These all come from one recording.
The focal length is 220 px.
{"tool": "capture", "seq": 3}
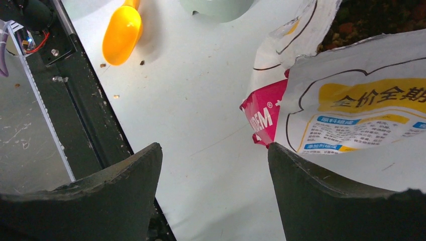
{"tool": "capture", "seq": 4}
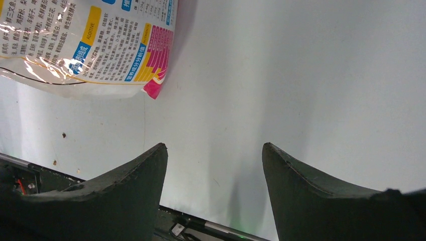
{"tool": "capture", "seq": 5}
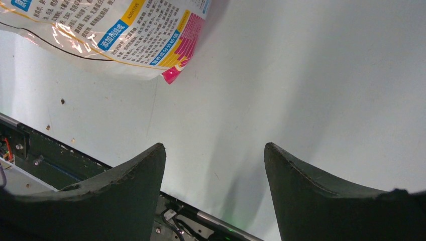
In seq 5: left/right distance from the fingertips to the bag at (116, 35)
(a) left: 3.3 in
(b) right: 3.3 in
a
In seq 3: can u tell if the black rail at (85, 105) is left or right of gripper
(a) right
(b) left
b
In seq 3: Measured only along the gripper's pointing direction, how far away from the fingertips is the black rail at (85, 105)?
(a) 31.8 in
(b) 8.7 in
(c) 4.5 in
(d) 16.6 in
b
